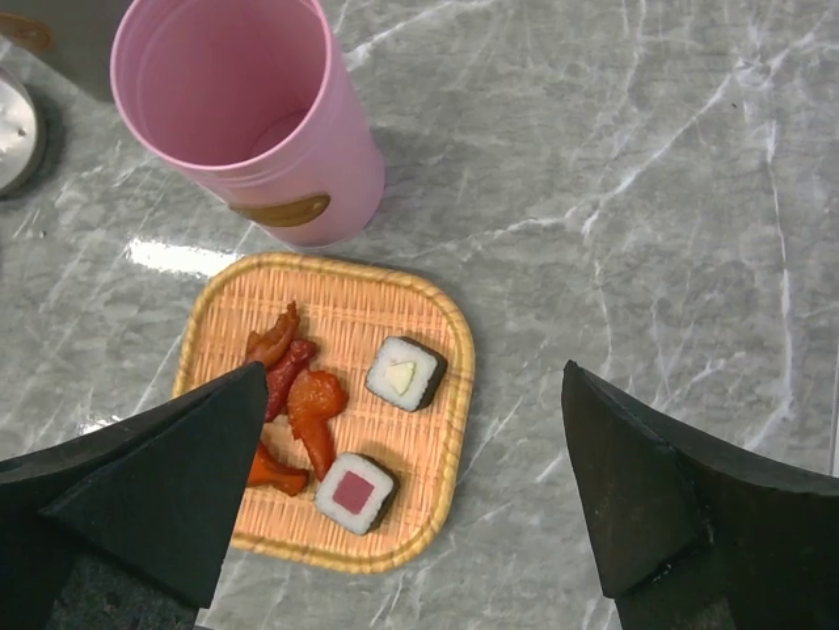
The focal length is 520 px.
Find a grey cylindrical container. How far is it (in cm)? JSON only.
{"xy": [68, 33], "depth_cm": 32.7}
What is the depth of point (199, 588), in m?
0.108
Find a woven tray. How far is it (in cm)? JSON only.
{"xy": [354, 305], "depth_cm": 35.7}
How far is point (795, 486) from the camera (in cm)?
6.3
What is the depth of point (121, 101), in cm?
23.3
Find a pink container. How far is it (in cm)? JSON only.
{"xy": [234, 88], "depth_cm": 32.0}
